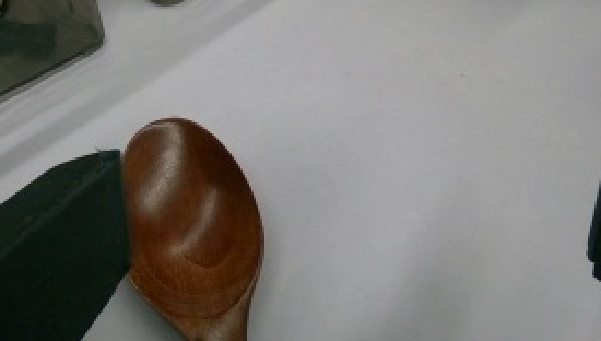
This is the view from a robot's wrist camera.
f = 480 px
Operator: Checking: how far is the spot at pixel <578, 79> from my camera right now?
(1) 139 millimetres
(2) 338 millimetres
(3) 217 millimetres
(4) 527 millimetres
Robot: 3
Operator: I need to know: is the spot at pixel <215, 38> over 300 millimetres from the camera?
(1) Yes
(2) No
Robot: 2
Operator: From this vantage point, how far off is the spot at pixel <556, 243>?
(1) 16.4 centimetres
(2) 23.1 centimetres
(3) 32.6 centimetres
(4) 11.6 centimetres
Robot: 1
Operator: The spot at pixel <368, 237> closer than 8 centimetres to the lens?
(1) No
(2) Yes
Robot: 1
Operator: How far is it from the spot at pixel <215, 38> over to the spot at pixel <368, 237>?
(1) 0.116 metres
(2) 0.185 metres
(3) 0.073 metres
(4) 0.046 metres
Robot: 1
